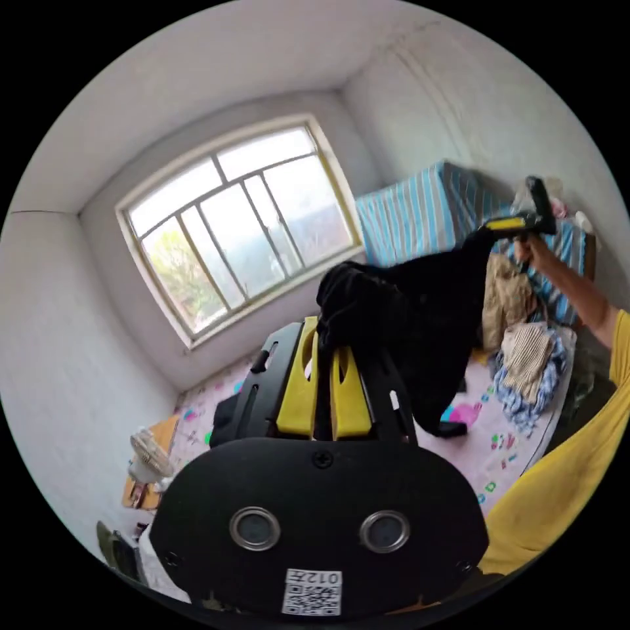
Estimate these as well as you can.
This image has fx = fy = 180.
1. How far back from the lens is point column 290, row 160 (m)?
Depth: 1.71 metres.
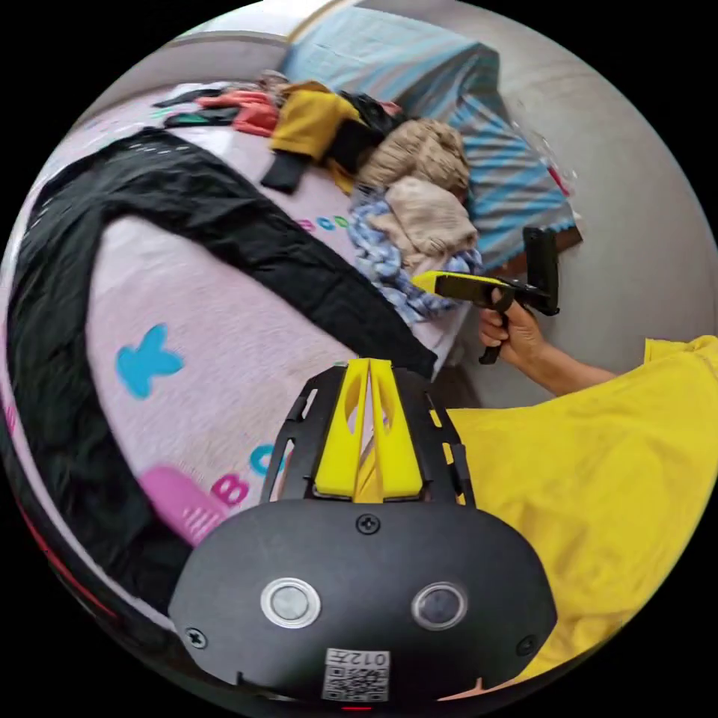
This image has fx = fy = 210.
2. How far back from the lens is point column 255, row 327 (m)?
Depth: 0.24 metres.
